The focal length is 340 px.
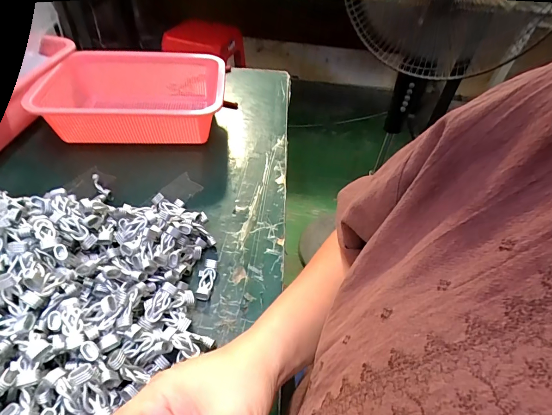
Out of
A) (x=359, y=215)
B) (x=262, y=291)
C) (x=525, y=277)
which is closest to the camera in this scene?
(x=525, y=277)

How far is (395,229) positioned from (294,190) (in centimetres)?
136.0

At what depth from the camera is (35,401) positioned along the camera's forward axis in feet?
0.814

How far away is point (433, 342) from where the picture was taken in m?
0.160

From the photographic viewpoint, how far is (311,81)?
225.2 centimetres

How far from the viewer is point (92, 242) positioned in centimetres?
34.2

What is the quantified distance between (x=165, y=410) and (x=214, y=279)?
0.172 metres

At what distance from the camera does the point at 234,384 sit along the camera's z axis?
0.212 metres

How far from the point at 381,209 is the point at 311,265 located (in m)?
0.110

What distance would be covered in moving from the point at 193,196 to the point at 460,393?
1.244 ft

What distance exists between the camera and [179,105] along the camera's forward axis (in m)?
0.616

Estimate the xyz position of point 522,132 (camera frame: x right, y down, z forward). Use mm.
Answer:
(123, -37, 171)

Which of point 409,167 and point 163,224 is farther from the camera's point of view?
point 163,224

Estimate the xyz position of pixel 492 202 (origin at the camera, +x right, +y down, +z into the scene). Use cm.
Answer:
(10.8, -0.3, 17.1)

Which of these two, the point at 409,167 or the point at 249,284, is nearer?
the point at 409,167

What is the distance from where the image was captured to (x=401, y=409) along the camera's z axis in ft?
0.511

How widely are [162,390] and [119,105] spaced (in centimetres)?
51.6

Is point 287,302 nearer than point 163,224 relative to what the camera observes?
Yes

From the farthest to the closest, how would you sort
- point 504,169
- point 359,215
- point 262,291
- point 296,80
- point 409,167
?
point 296,80 → point 262,291 → point 359,215 → point 409,167 → point 504,169

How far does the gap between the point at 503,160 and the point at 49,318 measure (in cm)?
34.1

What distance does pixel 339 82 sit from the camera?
237.9 cm

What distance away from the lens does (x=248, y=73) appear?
698mm

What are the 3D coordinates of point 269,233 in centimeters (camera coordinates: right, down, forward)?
(-0.8, 3.2, 42.1)
